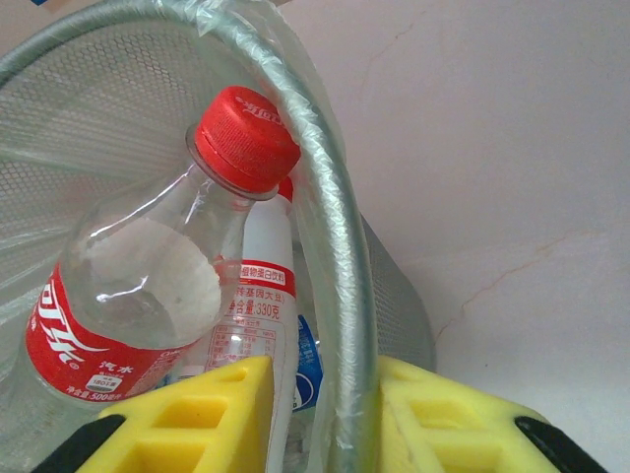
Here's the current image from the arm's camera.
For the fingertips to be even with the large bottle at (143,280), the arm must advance 3.9 cm.
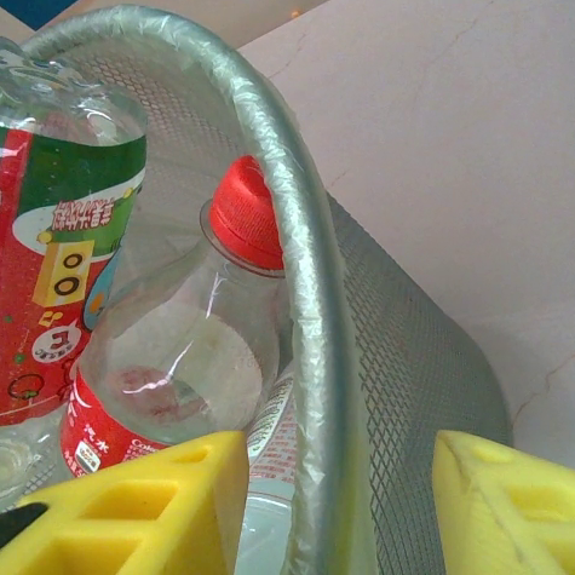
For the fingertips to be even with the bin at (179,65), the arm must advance 6.9 cm.
